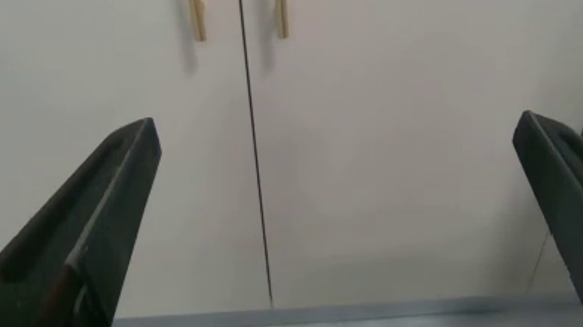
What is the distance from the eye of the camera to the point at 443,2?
48.3 centimetres

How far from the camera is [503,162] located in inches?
23.90

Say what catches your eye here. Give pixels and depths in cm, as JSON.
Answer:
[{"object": "cabinet doors", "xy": [424, 104], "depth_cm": 55.1}]

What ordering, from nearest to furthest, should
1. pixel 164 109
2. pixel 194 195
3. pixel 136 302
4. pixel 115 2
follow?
1. pixel 115 2
2. pixel 164 109
3. pixel 194 195
4. pixel 136 302

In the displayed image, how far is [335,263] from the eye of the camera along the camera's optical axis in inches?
27.42

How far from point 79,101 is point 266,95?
0.658ft

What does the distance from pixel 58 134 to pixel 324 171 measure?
1.009ft

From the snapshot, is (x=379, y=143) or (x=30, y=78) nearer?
(x=30, y=78)

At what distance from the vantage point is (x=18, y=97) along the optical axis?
1.698ft

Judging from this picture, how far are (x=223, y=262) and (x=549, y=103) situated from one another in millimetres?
464

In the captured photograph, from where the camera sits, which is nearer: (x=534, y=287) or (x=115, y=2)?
(x=115, y=2)

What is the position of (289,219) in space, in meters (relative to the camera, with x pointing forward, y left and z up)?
(0.641, 0.004, -0.073)

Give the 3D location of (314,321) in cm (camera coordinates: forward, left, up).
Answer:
(83.5, -3.9, -27.0)

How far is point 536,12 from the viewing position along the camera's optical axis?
1.626ft

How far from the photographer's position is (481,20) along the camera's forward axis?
1.631ft

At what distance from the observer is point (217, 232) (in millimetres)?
648

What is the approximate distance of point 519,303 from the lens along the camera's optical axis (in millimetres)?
832

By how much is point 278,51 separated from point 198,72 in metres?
0.087
